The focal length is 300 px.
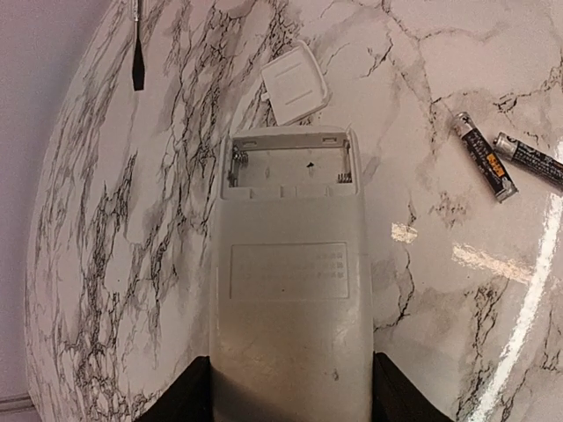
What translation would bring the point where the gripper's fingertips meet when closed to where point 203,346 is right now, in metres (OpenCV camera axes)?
(-0.053, 0.028, 0.077)

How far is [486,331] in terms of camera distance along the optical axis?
0.334 ft

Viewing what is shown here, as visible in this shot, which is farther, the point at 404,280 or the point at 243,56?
the point at 243,56

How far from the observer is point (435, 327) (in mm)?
113

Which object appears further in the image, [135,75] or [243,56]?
[135,75]

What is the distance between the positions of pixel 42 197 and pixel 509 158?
54.9 cm

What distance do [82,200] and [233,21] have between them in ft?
0.793

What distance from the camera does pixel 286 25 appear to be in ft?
0.567

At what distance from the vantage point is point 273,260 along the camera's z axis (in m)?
0.094

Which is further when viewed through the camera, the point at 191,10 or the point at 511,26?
the point at 191,10

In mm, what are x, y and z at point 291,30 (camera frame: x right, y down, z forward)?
(3, -124, 170)

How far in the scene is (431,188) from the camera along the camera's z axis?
122 mm

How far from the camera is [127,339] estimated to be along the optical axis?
0.684 ft

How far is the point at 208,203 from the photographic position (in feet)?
0.593

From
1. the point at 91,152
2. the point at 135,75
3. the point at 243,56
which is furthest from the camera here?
the point at 91,152

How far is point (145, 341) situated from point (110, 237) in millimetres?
99

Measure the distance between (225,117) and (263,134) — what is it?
0.082 meters

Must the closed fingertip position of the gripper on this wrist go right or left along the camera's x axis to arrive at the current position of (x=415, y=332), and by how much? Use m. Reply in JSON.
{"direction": "right", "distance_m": 0.056}

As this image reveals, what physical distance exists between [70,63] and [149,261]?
462 millimetres

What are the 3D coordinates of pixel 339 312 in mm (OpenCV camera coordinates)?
(16, 29, 87)

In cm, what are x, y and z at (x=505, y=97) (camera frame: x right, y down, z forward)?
(10.4, -5.8, 10.7)

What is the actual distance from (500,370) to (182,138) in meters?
0.236

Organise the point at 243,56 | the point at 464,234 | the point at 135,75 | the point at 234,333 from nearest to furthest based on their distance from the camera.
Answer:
the point at 234,333 → the point at 464,234 → the point at 243,56 → the point at 135,75

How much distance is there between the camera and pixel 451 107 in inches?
4.74

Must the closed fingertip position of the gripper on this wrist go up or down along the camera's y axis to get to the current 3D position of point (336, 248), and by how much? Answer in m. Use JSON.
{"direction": "up", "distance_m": 0.043}

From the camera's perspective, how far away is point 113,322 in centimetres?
22.1

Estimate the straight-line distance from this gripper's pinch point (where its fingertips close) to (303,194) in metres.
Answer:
0.061
